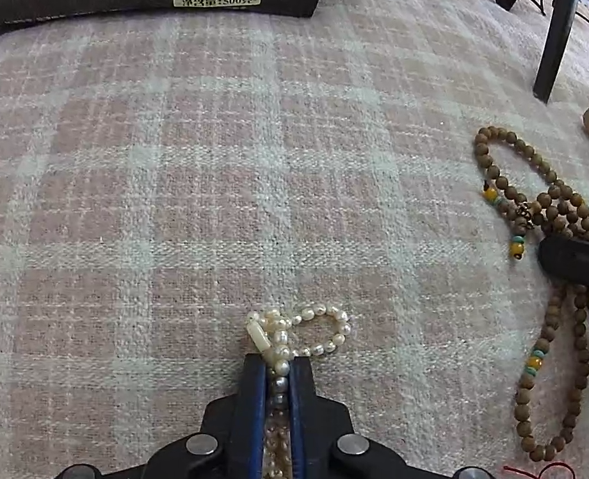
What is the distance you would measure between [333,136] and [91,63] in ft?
0.396

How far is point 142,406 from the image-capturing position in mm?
106

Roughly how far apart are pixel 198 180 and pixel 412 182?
0.087 meters

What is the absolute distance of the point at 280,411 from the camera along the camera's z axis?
4.39 inches

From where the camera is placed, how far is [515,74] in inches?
8.84

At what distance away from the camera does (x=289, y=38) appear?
18.7 centimetres

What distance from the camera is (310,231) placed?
141 mm

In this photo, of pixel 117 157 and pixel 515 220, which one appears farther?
pixel 515 220

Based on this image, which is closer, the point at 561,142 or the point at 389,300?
the point at 389,300

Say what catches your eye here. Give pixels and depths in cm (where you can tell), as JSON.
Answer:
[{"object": "pearl necklace", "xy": [311, 328]}, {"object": "pink plaid blanket", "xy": [80, 222], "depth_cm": 12.6}]

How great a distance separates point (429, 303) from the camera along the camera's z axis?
13.8cm

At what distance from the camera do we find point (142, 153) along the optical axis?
0.142 m

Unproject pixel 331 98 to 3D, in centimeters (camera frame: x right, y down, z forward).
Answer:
(1.7, -6.5, 17.2)

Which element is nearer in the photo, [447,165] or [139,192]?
[139,192]

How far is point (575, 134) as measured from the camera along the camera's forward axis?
0.213 metres

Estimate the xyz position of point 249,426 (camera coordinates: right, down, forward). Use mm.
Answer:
(-10, 41, 80)

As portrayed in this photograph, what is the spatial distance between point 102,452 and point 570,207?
226 mm

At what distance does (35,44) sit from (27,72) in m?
0.025
